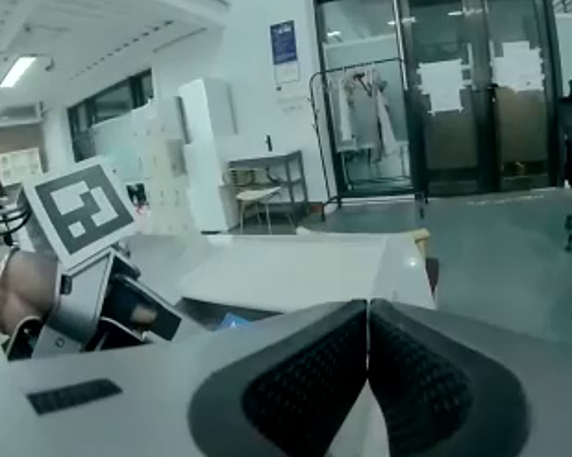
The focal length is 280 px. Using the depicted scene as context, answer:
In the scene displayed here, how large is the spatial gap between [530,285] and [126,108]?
19.115 feet

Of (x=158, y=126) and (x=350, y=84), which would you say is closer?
(x=350, y=84)

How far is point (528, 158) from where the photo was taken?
2114mm

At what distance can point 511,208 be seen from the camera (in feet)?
6.646

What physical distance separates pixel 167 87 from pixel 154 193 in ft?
4.585

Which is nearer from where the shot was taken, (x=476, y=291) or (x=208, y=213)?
(x=476, y=291)

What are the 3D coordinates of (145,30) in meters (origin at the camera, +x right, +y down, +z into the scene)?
(-2.071, -2.488, 3.212)

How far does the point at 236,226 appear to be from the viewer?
331.4cm

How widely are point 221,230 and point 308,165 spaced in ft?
4.025

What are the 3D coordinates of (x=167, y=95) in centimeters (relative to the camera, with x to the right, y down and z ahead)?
(-168.6, -170.2, 358.2)

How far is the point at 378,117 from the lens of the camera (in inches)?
85.28

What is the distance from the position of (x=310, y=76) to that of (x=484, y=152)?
2019mm

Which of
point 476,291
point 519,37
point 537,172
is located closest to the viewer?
point 476,291

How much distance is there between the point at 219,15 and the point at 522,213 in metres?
3.783

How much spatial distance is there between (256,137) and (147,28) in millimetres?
2201

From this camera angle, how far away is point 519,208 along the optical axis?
6.441 ft

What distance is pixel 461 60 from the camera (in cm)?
205.7

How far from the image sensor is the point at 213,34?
2936 mm

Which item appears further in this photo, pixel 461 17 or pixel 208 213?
pixel 208 213

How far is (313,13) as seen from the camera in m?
2.509

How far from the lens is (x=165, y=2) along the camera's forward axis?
2089 mm

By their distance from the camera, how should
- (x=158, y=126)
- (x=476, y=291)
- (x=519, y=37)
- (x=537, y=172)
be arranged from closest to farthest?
1. (x=476, y=291)
2. (x=519, y=37)
3. (x=537, y=172)
4. (x=158, y=126)

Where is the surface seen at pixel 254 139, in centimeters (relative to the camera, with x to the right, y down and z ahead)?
(-38.9, -100.1, 319.0)
